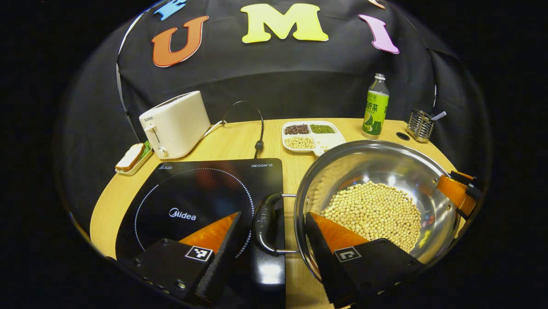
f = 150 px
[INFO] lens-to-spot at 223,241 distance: 86 mm
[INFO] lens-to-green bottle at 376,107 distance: 277 mm
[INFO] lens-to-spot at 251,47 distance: 426 mm
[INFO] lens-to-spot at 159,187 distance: 194 mm
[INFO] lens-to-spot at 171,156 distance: 327 mm
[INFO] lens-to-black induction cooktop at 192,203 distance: 169 mm
